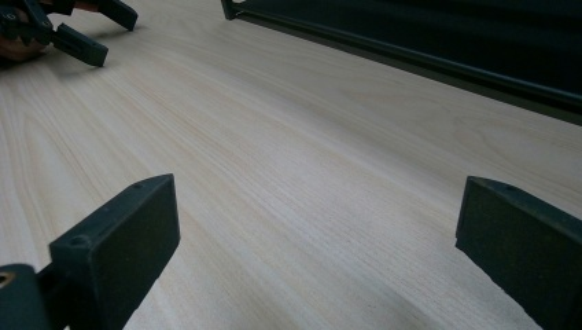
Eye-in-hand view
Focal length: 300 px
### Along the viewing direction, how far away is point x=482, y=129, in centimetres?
23 cm

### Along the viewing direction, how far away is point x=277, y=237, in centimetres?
18 cm

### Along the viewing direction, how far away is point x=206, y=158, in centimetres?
23 cm

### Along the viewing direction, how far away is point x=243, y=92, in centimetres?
30 cm

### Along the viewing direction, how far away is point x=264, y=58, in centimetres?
35 cm

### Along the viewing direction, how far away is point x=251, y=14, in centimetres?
45 cm

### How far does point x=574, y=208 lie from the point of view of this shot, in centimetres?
17 cm

